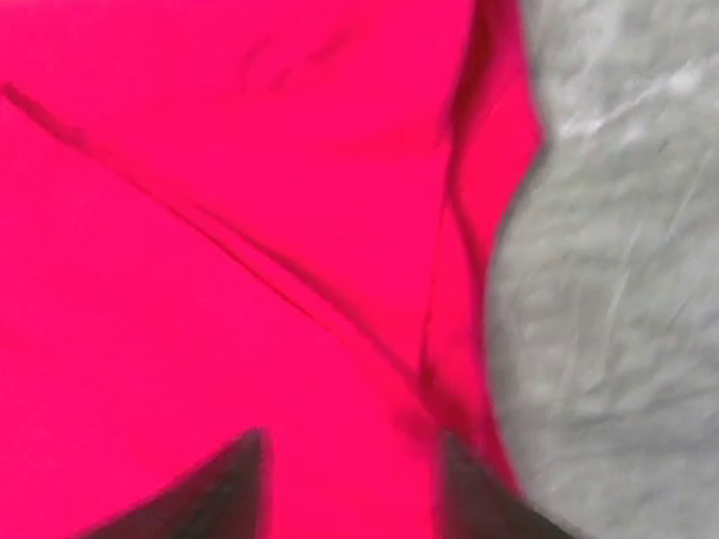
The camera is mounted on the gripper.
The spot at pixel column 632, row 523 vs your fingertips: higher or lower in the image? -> The spot at pixel column 632, row 523 is lower in the image.
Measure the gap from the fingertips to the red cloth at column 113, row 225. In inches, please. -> Straight-line range from the fingertips to the red cloth at column 113, row 225: 5.4 inches.
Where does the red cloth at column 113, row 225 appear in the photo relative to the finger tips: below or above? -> In the photo, the red cloth at column 113, row 225 is above the finger tips.
